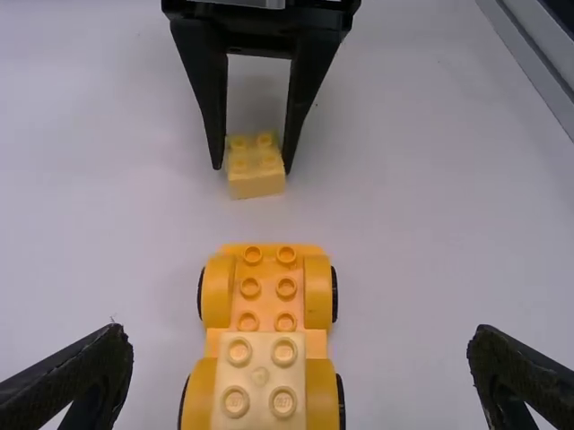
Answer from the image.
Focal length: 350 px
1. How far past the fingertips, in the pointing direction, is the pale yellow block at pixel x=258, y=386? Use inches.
It's 0.5 in.
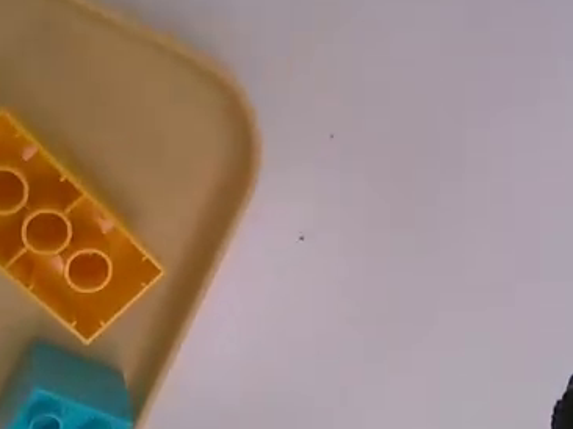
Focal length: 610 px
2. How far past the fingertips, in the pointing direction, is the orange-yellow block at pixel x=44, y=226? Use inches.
It's 3.1 in.
